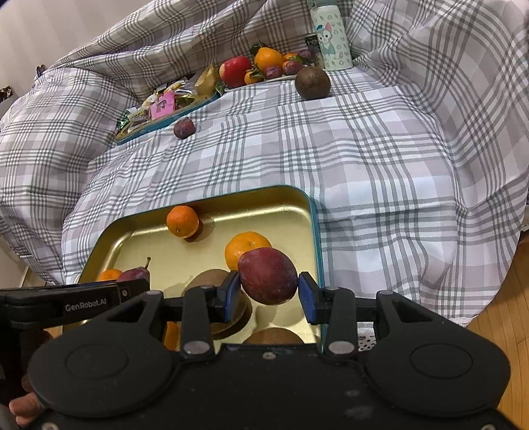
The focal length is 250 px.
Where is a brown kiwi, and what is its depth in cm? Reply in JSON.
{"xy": [272, 335], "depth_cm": 15.7}
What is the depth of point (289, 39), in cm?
50.1
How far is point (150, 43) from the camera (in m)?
0.51
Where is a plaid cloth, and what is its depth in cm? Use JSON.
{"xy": [412, 160], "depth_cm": 24.7}
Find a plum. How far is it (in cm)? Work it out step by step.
Location: (268, 275)
Edges: (262, 247), (274, 304)
Apparent span = √((274 − 262)² + (304 − 247)²) = 58 px
Real span ≈ 3.3 cm
Depth = focal length × real span / apparent span = 250 × 3.3 / 58 = 14.2 cm
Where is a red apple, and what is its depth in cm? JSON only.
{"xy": [232, 70], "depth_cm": 47.8}
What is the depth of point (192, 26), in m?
0.47
